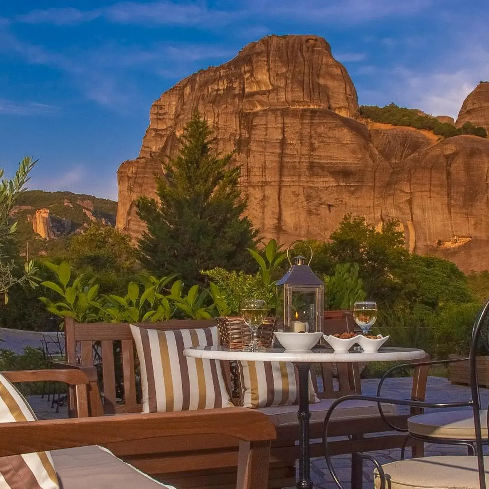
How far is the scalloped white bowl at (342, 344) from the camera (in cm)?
275.6
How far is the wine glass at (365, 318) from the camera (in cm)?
296.3
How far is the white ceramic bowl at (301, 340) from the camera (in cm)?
268.8
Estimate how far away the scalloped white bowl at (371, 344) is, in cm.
276.4
